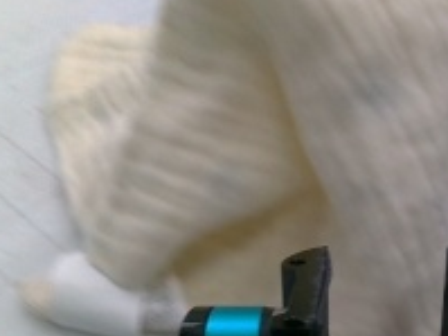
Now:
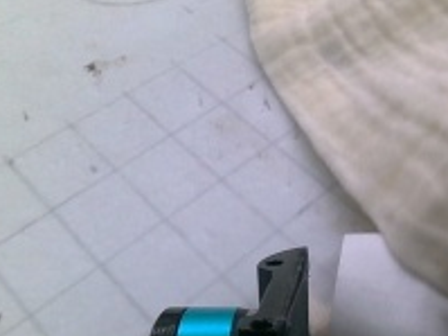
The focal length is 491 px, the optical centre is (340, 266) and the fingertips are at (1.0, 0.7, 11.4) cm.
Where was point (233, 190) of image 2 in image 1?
[25, 218]
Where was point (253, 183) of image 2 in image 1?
[43, 213]
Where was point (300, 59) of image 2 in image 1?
[74, 118]
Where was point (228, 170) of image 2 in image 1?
[25, 205]
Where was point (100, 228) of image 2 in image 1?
out of view
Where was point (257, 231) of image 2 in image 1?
[43, 248]
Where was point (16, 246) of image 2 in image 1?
out of view
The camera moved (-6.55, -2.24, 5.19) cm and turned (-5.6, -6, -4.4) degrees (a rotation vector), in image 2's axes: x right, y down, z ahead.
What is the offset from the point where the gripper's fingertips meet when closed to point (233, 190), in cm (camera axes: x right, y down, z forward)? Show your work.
Match in image 1: (25, 218)
Lens distortion: small
Without the rotation = (25, 218) rotated by (5.6, 6, 4.4) degrees = (95, 152)
Shift in x = 95 − 233 = -138 px
Pixels from centre = 95 − 340 = -245 px
Depth = (focal length × move right − pixels from centre × move ahead) ÷ shift = (491 × (-6.55) − (-245) × 5.19) ÷ (-138) = (-3216.05 − (-1271.55)) ÷ (-138) = -1944.5 ÷ (-138) = 14.1 cm
Right of the camera = (x − centre x) × depth ÷ focal length = (233 − 340) × 14.1 ÷ 491 = -3.1 cm
Down from the camera = (y − centre y) × depth ÷ focal length = (190 − 266) × 14.1 ÷ 491 = -2.2 cm
From the fingertips = (right, down, depth) − fingertips = (-3.1, -2.2, 14.1) − (1.0, 0.7, 11.4) = (-4.1, -2.9, 2.7) cm
Between the fingers? no
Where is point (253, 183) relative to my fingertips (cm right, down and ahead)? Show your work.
Match in image 1: (43, 213)
Lens distortion: small
Without the rotation = (43, 213) rotated by (5.6, 6, 4.4) degrees = (111, 148)
Shift in x = 111 − 253 = -142 px
Pixels from centre = 111 − 340 = -229 px
Depth = (focal length × move right − pixels from centre × move ahead) ÷ shift = (491 × (-6.55) − (-229) × 5.19) ÷ (-142) = (-3216.05 − (-1188.51)) ÷ (-142) = -2027.54 ÷ (-142) = 14.3 cm
Right of the camera = (x − centre x) × depth ÷ focal length = (253 − 340) × 14.3 ÷ 491 = -2.5 cm
Down from the camera = (y − centre y) × depth ÷ focal length = (183 − 266) × 14.3 ÷ 491 = -2.4 cm
From the fingertips = (right, down, depth) − fingertips = (-2.5, -2.4, 14.3) − (1.0, 0.7, 11.4) = (-3.5, -3.1, 2.9) cm
Between the fingers? no
